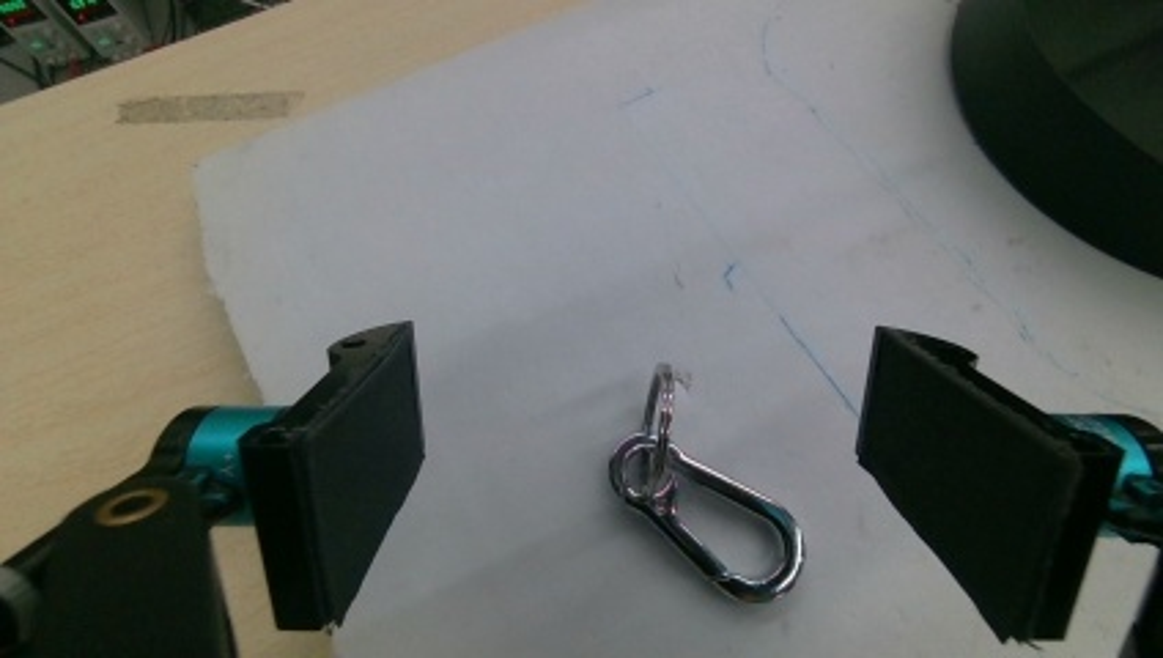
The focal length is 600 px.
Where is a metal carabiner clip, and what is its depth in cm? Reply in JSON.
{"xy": [648, 451], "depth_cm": 14.4}
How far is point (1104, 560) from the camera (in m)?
0.136
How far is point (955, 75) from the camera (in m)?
0.190
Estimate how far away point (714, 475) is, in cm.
14.2
